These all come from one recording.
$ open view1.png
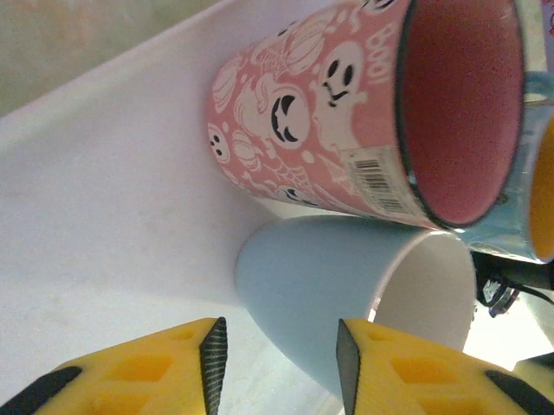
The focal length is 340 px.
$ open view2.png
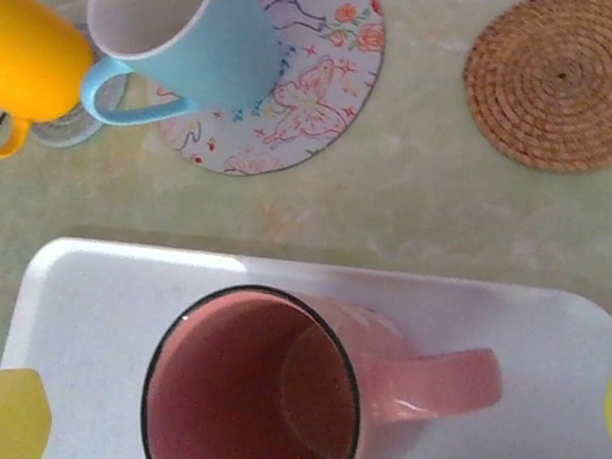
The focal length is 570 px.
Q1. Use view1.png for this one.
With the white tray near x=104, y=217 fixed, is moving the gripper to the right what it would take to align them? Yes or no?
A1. No

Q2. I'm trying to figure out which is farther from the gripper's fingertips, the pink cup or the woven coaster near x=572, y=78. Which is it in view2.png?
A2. The woven coaster

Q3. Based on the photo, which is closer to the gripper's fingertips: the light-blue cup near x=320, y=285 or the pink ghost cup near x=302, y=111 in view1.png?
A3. The light-blue cup

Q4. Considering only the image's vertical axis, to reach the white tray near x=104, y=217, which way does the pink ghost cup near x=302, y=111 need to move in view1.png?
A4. Down

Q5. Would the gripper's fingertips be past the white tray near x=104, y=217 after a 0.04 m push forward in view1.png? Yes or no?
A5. No

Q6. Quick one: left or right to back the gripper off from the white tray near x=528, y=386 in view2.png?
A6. Left

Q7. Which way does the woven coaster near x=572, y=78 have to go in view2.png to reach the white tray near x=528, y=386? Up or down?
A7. Down

